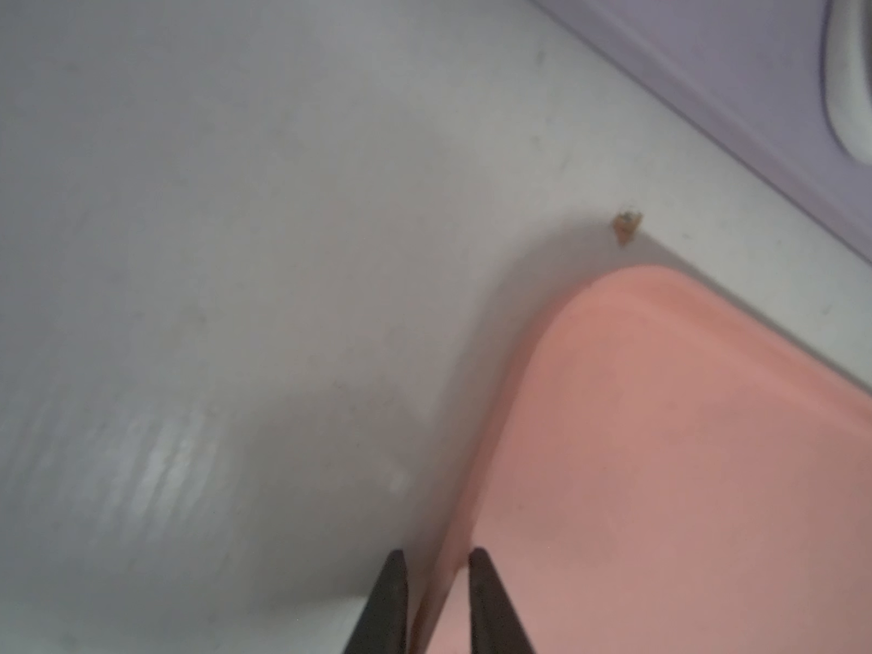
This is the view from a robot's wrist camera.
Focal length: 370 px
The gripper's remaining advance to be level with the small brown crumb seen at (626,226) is 0.042 m.
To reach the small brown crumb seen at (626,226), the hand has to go right.
